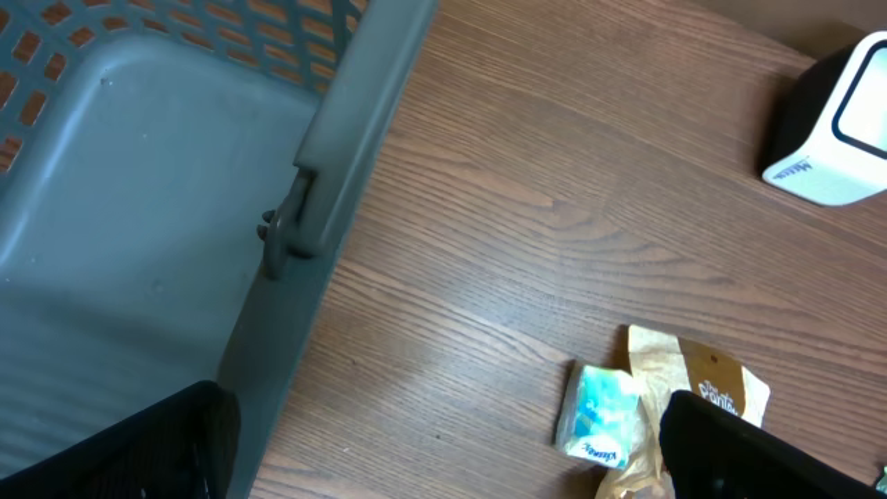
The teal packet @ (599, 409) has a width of 5.8 centimeters.
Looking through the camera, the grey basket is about 34.8 centimeters away.
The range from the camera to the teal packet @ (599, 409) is 35.2 centimeters.
